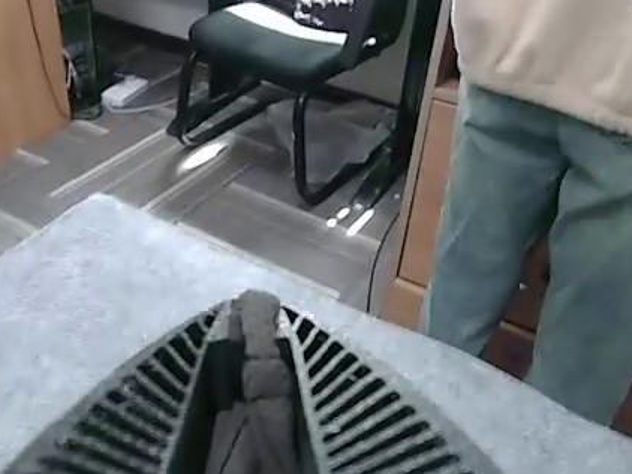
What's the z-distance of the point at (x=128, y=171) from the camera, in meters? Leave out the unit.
1.906
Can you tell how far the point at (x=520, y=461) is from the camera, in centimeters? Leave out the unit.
42.7
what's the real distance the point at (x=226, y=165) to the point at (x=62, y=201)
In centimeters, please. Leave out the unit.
47.4
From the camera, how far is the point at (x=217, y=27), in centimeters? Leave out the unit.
165.7
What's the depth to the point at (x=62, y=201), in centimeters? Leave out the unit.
177.0
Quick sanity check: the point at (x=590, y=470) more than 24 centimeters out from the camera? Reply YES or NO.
YES
